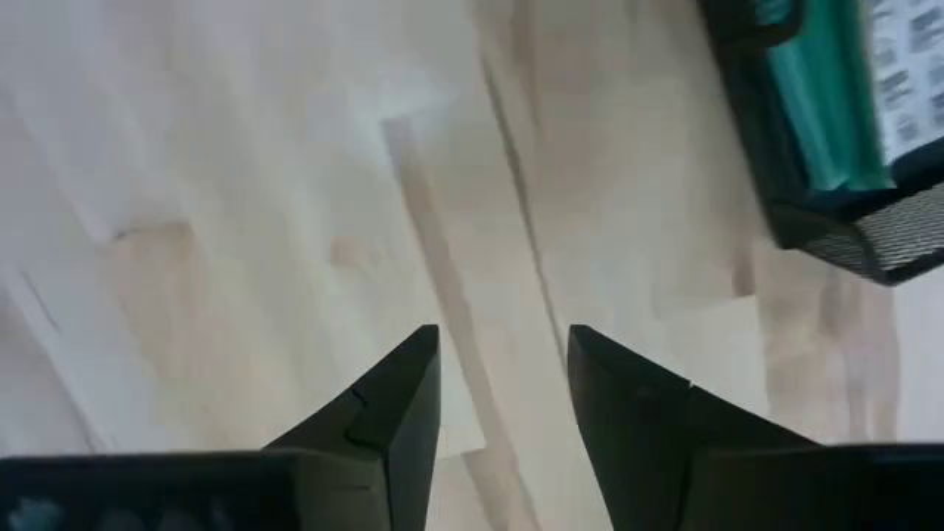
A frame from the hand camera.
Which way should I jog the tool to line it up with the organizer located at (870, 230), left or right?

Right

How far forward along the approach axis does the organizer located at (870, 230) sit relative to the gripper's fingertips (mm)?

53mm

